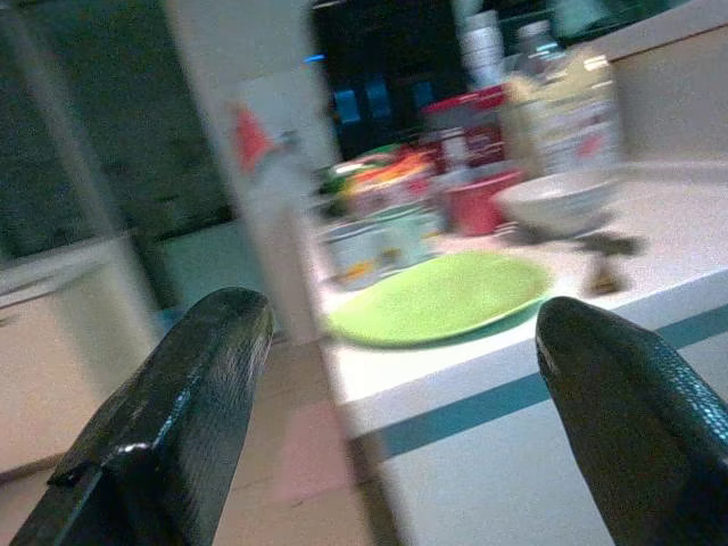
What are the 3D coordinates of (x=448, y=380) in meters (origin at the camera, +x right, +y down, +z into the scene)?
(0.063, 0.086, 0.362)

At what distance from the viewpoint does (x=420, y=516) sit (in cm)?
40.8

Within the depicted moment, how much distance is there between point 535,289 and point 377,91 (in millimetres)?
578

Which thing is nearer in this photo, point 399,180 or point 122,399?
point 122,399

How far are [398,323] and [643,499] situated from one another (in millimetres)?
402

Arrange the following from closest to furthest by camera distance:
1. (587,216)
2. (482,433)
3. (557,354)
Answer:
1. (557,354)
2. (482,433)
3. (587,216)

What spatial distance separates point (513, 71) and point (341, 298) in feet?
1.672

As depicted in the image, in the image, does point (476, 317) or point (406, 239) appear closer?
point (476, 317)

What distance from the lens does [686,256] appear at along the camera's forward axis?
44.0 cm

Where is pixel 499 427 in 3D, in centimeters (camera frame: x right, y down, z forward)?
(11.3, 13.5, 39.9)

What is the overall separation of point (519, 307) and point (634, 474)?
331mm

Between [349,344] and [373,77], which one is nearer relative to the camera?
[349,344]

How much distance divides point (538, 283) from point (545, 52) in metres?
0.513

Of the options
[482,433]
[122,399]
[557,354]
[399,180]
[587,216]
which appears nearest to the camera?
[122,399]

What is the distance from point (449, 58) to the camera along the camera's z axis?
877 millimetres

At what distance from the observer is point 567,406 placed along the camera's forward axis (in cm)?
8.9

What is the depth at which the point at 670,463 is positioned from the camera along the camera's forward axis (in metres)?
0.060

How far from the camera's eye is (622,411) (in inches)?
2.76

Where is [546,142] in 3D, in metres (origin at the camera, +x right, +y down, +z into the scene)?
(0.268, -0.193, 0.696)

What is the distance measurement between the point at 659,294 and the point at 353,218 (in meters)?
0.510

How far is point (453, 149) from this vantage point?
2.530 feet

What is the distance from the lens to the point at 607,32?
692mm

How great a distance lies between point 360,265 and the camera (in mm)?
596
